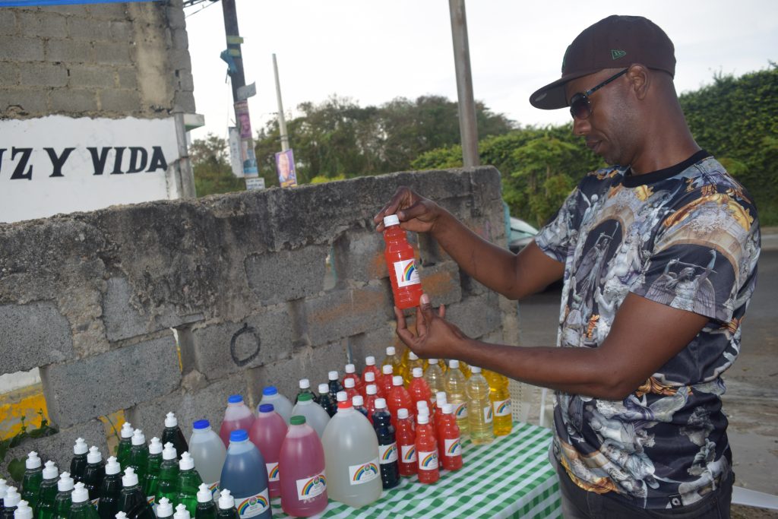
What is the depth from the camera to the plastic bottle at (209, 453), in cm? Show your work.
Opposite edges: (192, 423), (219, 486)
True span parallel to the image plane ≈ 25.2 cm
Apparent span = √((219 - 192)² + (486 - 423)²) = 69 px
Focal length ≈ 640 px
Distance = focal length · true span / apparent span = 640 · 25.2 / 69 = 233.7 cm
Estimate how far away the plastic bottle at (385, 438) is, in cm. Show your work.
Opposite edges: (378, 398), (393, 488)
True span parallel to the image plane ≈ 36.5 cm
Apparent span = √((393 - 378)² + (488 - 398)²) = 91 px
Distance = focal length · true span / apparent span = 640 · 36.5 / 91 = 256.7 cm
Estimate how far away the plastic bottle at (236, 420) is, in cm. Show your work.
Opposite edges: (240, 394), (226, 446)
True span parallel to the image plane ≈ 21.7 cm
Apparent span = √((240 - 226)² + (446 - 394)²) = 54 px
Distance = focal length · true span / apparent span = 640 · 21.7 / 54 = 257.2 cm
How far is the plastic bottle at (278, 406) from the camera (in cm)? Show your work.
Opposite edges: (262, 392), (292, 413)
True span parallel to the image plane ≈ 15.7 cm
Apparent span = √((292 - 262)² + (413 - 392)²) = 37 px
Distance = focal length · true span / apparent span = 640 · 15.7 / 37 = 271.6 cm
